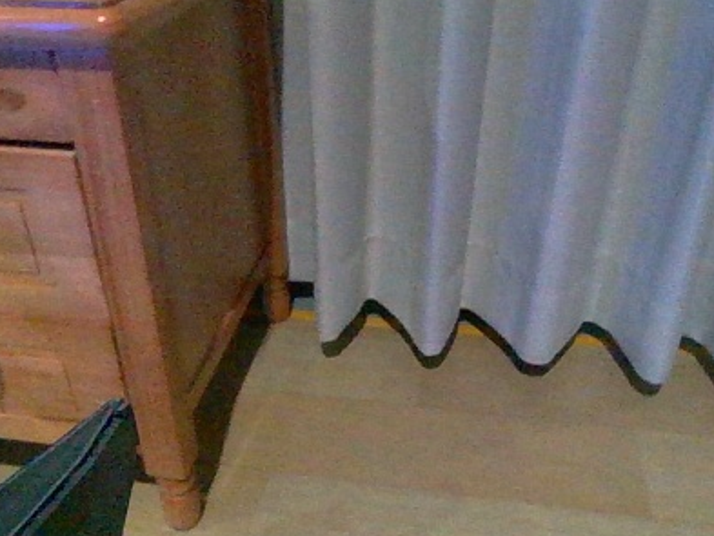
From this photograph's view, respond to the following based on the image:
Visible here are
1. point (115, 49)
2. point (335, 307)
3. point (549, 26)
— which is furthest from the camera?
point (335, 307)

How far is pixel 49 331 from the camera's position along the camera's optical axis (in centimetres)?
58.3

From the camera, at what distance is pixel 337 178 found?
841 mm

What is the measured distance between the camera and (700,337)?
3.057 ft

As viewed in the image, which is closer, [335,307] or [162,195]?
[162,195]

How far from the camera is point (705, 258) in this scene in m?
0.88

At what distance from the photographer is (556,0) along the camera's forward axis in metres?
0.73

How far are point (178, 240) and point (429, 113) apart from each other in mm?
338

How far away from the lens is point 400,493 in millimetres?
768

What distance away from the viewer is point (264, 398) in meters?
0.89

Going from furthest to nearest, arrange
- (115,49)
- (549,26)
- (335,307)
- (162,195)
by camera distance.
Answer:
1. (335,307)
2. (549,26)
3. (162,195)
4. (115,49)

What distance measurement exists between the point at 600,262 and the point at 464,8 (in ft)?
1.22

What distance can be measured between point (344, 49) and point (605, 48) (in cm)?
26.5

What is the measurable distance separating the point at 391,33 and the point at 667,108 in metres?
0.31

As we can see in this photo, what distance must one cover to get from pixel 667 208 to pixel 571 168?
125mm

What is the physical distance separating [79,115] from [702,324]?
791 mm

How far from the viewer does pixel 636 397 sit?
878 millimetres

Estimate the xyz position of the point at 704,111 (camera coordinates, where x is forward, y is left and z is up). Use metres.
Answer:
(0.718, -0.349, 0.157)

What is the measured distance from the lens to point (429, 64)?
0.77 meters

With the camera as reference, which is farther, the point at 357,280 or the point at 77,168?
the point at 357,280

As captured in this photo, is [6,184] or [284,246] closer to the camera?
[6,184]

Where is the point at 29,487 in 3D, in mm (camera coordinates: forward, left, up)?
(81, 36, -24)

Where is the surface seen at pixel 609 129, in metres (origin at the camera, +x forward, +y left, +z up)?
(0.757, -0.266, 0.146)
